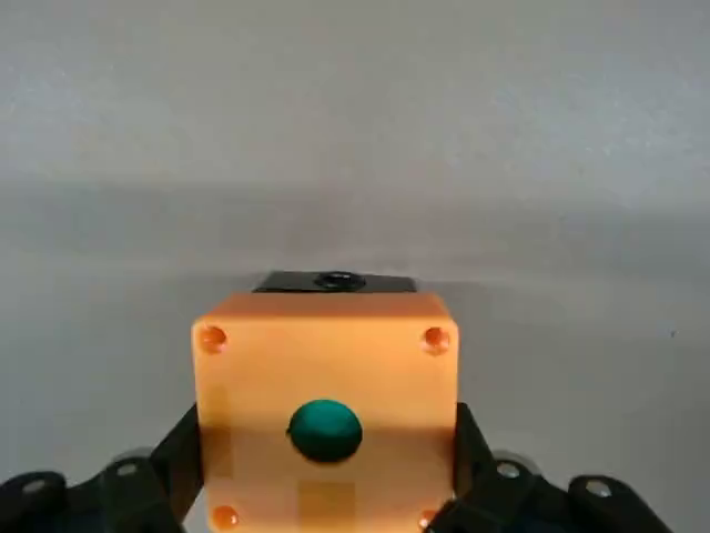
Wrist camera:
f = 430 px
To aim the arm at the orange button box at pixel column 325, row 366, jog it 0.1 cm to the left and 2.6 cm up.
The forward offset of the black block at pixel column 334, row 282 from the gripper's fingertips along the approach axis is 3.7 cm.
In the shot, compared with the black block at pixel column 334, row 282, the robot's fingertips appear lower.
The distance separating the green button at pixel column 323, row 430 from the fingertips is 2.6 cm.
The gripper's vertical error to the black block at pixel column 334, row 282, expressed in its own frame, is 4.2 cm up.
